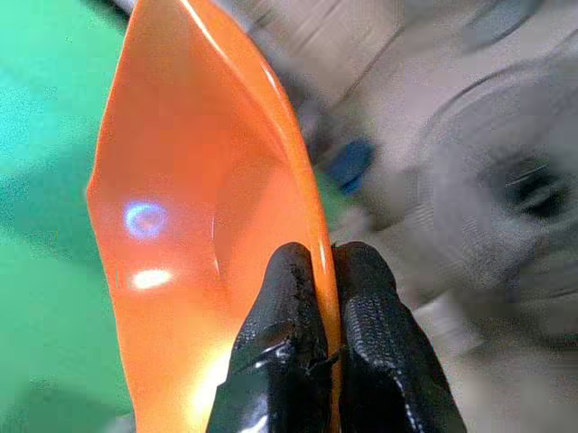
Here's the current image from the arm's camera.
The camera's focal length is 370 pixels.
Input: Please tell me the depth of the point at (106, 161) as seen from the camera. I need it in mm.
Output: The point at (106, 161) sits about 176 millimetres away.
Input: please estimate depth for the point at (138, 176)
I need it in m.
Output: The point at (138, 176) sits about 0.180 metres away.
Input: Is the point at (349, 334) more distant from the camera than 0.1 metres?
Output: no
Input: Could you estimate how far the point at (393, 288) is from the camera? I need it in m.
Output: About 0.076 metres.
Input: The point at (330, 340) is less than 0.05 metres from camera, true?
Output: no
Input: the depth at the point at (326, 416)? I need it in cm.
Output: Looks like 6.6 centimetres.
